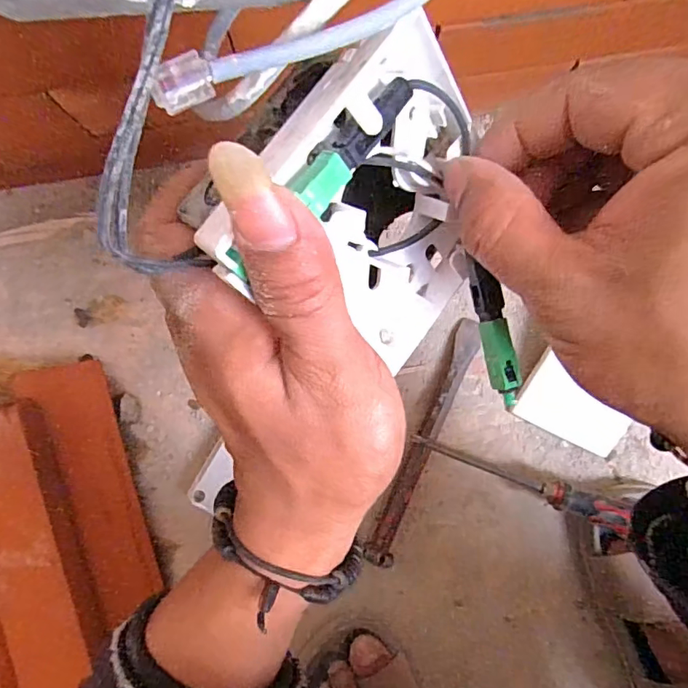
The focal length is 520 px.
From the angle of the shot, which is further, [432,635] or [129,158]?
[432,635]

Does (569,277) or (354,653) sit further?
(354,653)

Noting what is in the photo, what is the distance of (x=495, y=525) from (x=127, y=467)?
298 mm

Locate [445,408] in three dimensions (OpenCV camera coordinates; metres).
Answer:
(0.080, 0.051, 0.408)

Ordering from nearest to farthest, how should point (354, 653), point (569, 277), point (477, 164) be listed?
point (569, 277) → point (477, 164) → point (354, 653)

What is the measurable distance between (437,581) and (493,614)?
55mm

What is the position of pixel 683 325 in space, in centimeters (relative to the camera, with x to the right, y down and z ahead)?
(7.9, -0.4, 12.2)

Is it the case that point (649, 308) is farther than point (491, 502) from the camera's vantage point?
No

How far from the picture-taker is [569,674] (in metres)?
0.42

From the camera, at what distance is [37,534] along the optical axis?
35.0 centimetres

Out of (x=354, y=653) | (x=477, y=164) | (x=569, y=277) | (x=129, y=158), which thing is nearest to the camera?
(x=129, y=158)

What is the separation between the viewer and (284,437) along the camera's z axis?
5.98 inches

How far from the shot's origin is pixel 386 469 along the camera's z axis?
15.9 centimetres

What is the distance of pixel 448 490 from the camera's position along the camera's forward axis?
1.384 feet

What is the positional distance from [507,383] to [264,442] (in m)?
0.09

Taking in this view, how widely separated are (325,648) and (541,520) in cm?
19.9

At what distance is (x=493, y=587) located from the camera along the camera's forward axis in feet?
1.38

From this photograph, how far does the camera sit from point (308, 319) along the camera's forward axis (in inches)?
5.37

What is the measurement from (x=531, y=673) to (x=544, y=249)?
1.370 ft

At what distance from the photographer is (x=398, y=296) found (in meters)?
0.20

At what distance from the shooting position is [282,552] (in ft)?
0.56

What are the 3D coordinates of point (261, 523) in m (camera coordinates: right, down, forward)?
(-0.027, 0.060, 0.171)
